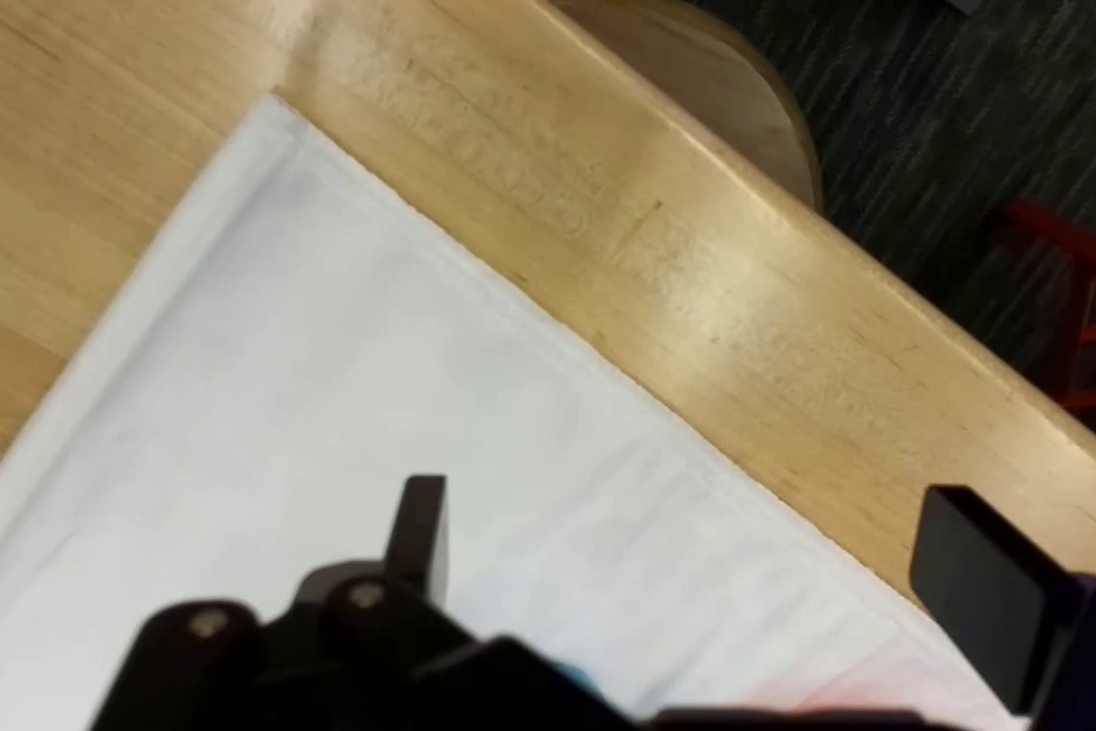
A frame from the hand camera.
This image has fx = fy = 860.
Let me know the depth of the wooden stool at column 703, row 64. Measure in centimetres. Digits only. 58
